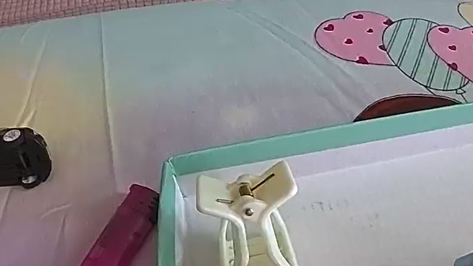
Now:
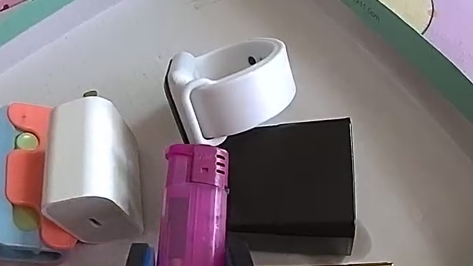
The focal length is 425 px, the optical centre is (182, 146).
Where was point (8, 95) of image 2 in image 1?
[409, 194]
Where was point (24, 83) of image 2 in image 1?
[428, 187]
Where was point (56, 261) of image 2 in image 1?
out of view
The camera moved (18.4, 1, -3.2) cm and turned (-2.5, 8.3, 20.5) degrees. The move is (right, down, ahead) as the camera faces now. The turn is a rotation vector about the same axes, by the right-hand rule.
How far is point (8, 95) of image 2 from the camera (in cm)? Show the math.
Match in image 1: (409, 194)
Lens distortion: too large to triangulate
Estimated depth ≈ 23.1 cm
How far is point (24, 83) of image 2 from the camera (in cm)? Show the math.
Match in image 1: (428, 187)
Lens distortion: too large to triangulate
Estimated depth ≈ 23.2 cm
